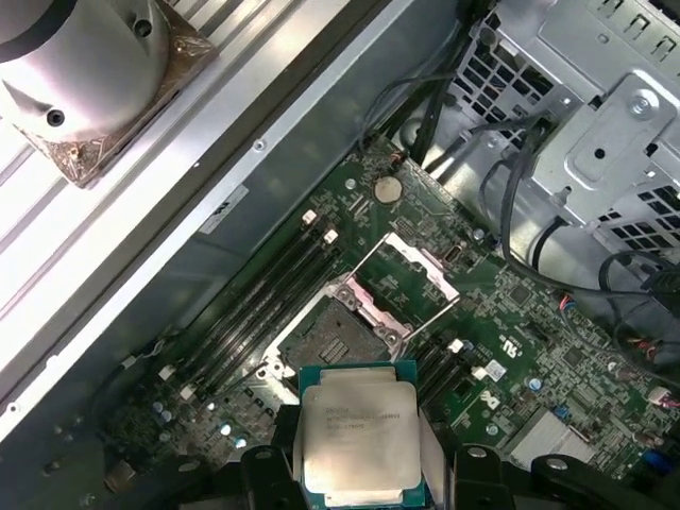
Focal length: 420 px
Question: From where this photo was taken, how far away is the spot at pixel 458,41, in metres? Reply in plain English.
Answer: Measured from the camera, the spot at pixel 458,41 is 0.298 metres away.

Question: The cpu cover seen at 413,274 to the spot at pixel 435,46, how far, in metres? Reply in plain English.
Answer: In the real scene, the cpu cover seen at 413,274 and the spot at pixel 435,46 are separated by 0.164 metres, point to point.

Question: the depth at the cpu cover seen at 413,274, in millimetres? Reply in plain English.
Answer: In camera coordinates, the cpu cover seen at 413,274 has a depth of 308 millimetres.

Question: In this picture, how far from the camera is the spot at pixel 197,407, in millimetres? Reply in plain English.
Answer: Measured from the camera, the spot at pixel 197,407 is 287 millimetres away.

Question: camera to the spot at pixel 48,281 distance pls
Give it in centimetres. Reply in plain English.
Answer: In this image, the depth of the spot at pixel 48,281 is roughly 33.9 centimetres.

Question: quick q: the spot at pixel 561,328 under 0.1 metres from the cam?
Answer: no

